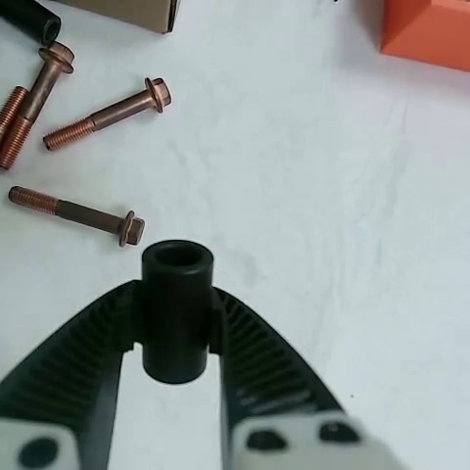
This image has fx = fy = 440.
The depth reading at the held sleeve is 123 millimeters.
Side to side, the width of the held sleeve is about 24 millimeters.
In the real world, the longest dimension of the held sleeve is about 45 millimeters.
